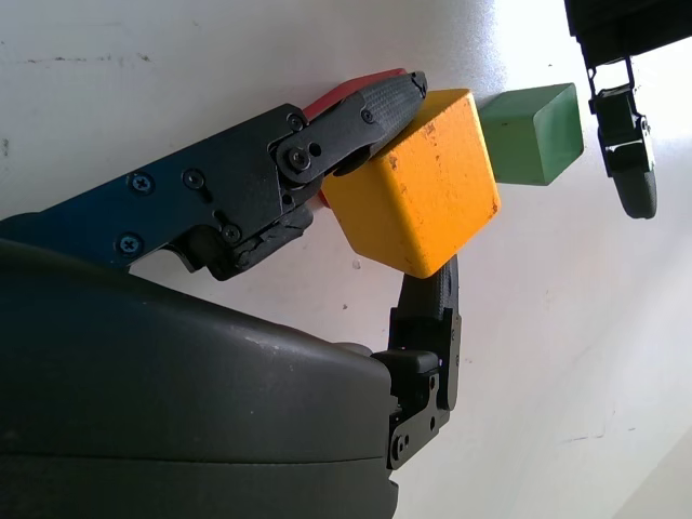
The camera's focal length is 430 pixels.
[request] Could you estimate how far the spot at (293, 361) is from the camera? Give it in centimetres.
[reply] 7.2 centimetres
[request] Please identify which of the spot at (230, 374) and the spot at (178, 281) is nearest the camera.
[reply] the spot at (230, 374)
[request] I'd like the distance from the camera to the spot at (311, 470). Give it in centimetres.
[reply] 7.5 centimetres
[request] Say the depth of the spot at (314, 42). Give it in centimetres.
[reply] 20.6 centimetres
